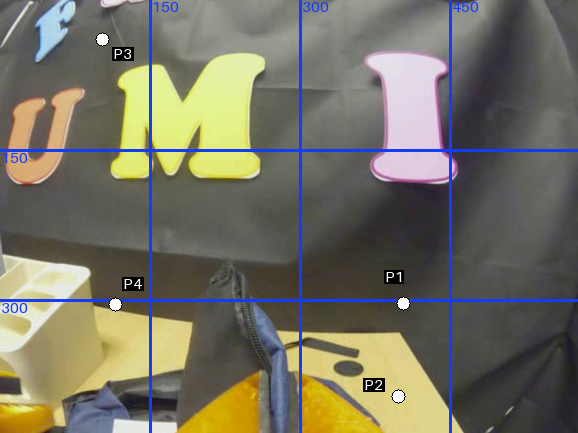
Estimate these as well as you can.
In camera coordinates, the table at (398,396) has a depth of 42.8 centimeters.
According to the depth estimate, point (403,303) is 62.0 centimeters from the camera.
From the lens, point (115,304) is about 70.1 centimeters away.
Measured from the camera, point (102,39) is 65.5 centimeters away.
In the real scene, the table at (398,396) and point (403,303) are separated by 23.7 centimeters, point to point.
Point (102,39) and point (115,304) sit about 83.4 centimeters from each other.
